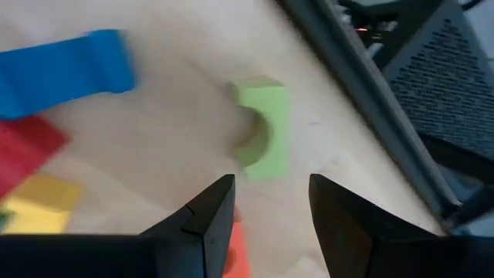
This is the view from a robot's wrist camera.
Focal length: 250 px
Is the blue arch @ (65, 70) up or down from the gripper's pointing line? up
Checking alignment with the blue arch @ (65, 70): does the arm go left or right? left
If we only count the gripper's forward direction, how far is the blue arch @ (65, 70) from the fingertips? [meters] 0.037
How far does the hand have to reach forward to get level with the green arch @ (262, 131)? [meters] 0.069
